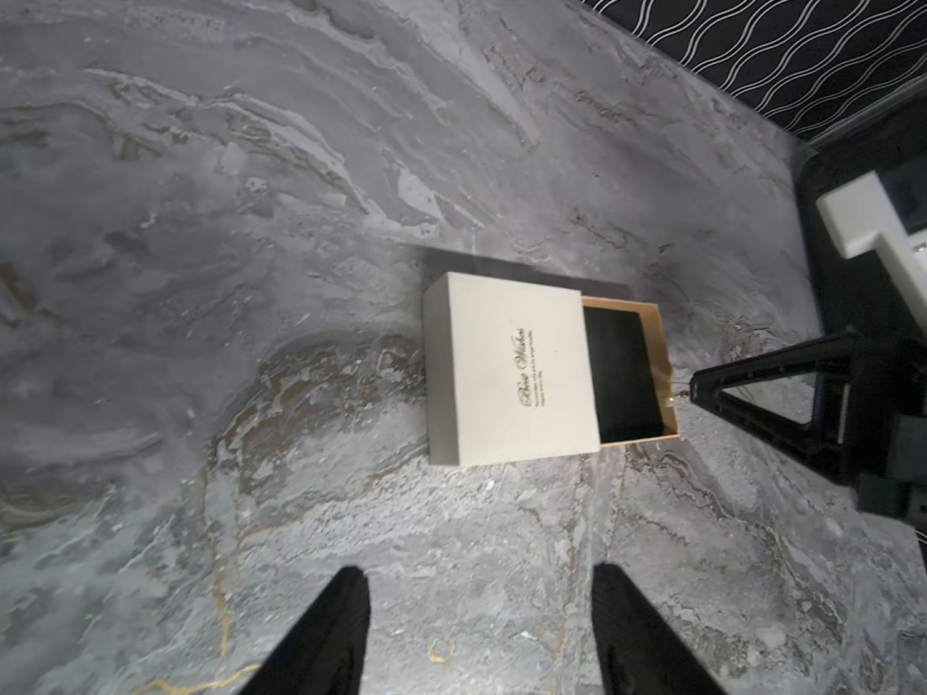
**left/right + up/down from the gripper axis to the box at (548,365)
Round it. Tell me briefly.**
Shift 0.04 m right and 0.02 m down.

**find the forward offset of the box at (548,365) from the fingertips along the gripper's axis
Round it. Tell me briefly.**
About 0.14 m, forward only.

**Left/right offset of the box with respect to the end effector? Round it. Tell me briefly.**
Probably 0.04 m right.

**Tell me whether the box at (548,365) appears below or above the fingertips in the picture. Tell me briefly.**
The box at (548,365) appears above the fingertips in the picture.

